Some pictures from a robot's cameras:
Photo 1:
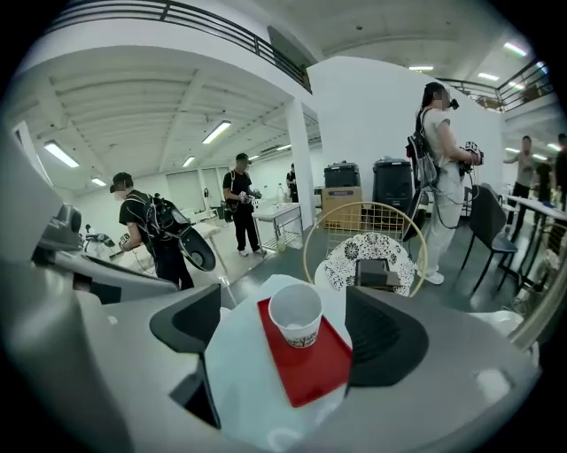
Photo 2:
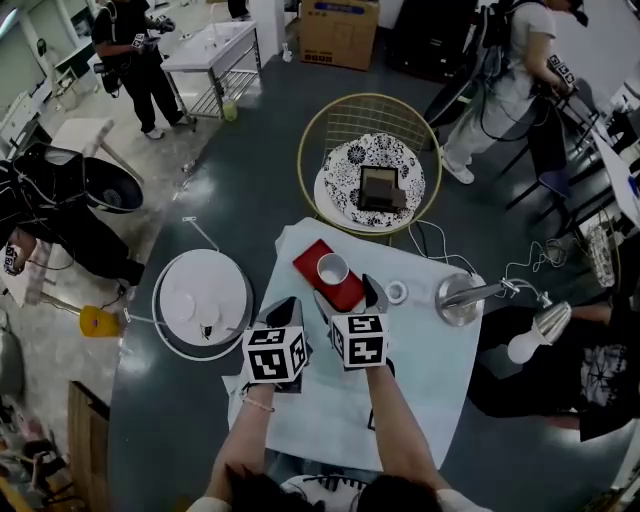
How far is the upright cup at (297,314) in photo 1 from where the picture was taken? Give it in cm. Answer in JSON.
{"answer_cm": 20}

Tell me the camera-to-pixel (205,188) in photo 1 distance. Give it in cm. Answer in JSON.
{"answer_cm": 476}

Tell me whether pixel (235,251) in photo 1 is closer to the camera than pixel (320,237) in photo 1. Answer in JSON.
{"answer": false}

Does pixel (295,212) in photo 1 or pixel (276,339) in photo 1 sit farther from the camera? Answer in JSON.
{"answer": "pixel (295,212) in photo 1"}

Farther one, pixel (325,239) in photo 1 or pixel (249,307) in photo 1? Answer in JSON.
{"answer": "pixel (325,239) in photo 1"}

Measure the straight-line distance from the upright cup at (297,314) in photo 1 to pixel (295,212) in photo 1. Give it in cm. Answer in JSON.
{"answer_cm": 187}

